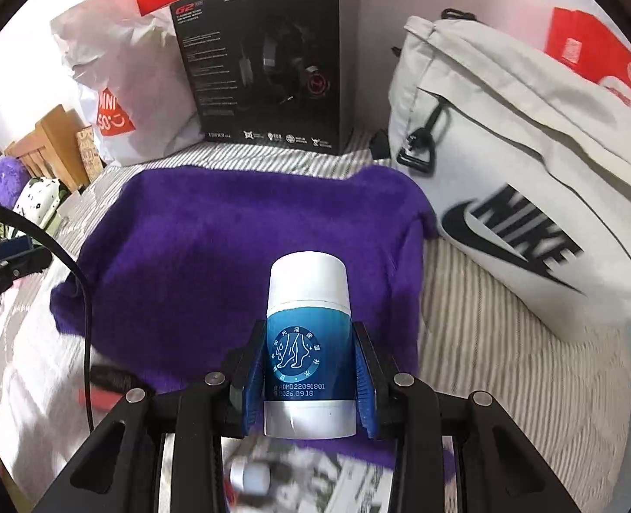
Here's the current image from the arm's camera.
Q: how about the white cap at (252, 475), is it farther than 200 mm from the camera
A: no
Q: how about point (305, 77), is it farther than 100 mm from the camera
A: yes
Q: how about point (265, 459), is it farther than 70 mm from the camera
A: yes
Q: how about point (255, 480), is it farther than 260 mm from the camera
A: no
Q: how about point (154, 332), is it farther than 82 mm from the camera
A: yes
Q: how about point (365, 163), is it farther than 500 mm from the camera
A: no
